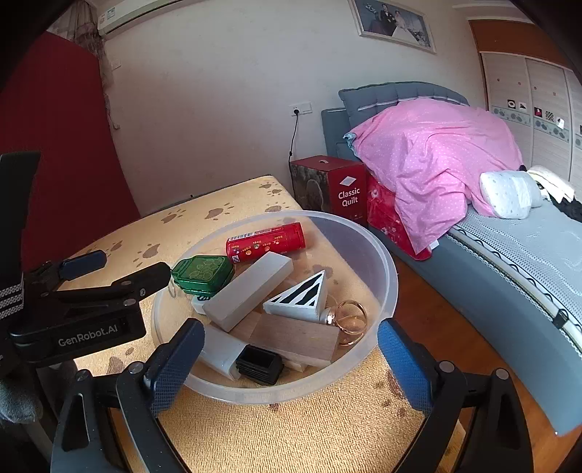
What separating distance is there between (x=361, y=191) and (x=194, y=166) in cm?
114.6

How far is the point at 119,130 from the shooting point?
1047 mm

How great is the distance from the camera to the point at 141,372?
0.060 m

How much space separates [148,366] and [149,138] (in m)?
1.699

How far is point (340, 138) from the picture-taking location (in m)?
1.474

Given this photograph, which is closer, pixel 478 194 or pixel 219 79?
pixel 478 194

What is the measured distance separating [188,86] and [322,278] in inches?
65.59

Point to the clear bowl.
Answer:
[385, 276]

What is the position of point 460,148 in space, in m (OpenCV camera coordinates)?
(0.772, -0.497, 0.725)

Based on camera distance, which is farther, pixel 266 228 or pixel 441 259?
pixel 441 259

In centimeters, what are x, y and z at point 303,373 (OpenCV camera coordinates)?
(0.8, 8.3, 14.5)

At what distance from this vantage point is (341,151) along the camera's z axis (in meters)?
1.441

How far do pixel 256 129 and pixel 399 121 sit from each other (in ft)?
3.164

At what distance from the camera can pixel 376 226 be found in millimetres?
1313

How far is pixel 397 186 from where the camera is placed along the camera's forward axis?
1.005m

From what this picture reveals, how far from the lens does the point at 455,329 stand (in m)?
0.777

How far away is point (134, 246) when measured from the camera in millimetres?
370

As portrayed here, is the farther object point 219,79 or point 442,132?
point 219,79
